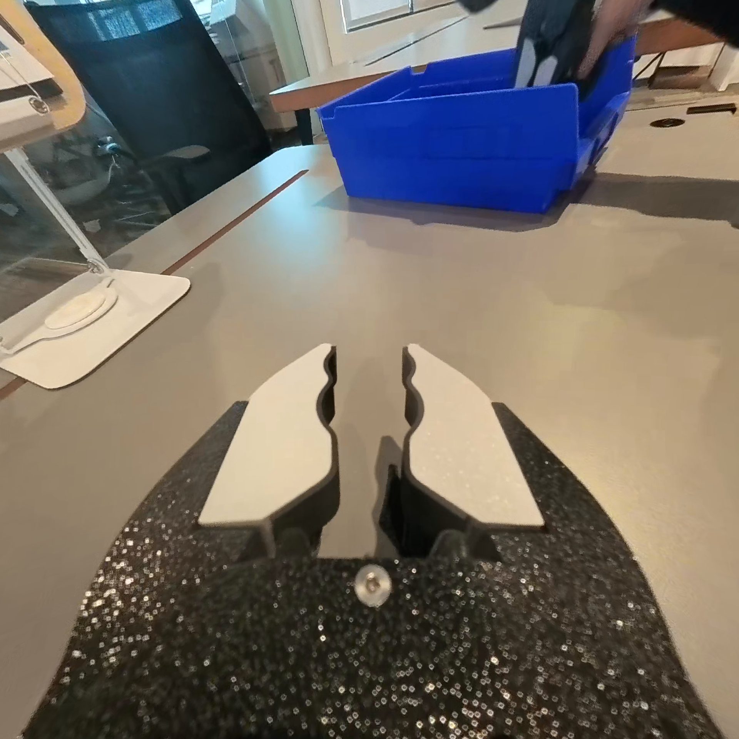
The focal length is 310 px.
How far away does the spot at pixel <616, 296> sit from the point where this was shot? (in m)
0.223 m
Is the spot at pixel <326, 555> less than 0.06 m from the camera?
no
